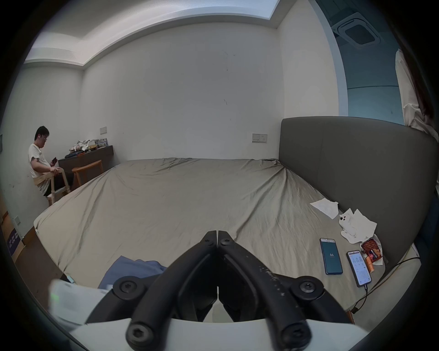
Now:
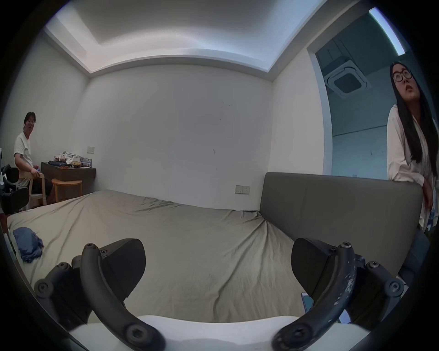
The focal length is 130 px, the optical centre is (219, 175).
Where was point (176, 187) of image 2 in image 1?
[192, 143]
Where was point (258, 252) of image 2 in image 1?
[276, 195]
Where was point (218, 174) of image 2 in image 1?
[232, 124]
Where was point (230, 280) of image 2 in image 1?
[248, 221]
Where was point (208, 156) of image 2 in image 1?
[220, 108]
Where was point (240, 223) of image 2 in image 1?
[259, 170]
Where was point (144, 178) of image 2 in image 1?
[160, 140]
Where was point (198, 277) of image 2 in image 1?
[217, 219]
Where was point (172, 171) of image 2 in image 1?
[187, 128]
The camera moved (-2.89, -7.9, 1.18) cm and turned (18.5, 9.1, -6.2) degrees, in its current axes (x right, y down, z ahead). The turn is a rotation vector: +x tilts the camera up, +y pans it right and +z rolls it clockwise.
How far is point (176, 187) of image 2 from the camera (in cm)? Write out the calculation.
Match in image 1: (192, 143)
Lens distortion: small
Without the rotation = (192, 143) rotated by (-18.5, -9.1, 6.2) degrees = (172, 181)
Parallax in y = 181 − 187 = -6 px, too small to triangulate
Depth ≈ 140.6 cm
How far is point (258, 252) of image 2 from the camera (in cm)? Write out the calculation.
Match in image 1: (276, 195)
Lens distortion: too large to triangulate
Depth ≈ 65.1 cm
